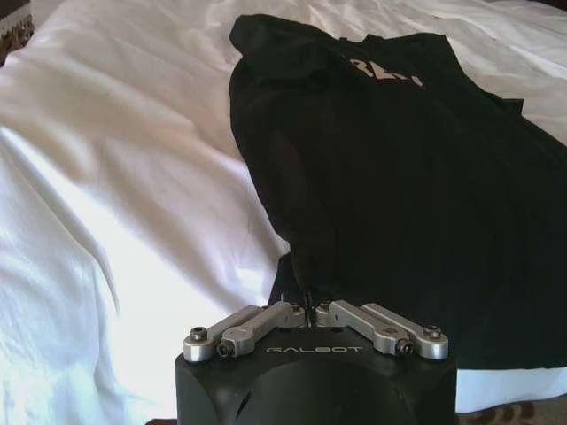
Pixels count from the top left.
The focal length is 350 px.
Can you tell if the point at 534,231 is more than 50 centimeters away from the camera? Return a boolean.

false

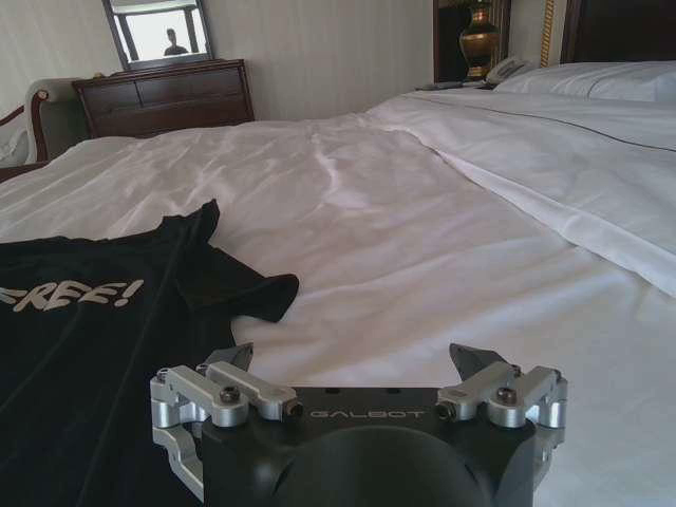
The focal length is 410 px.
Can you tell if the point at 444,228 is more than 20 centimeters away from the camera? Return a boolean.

true

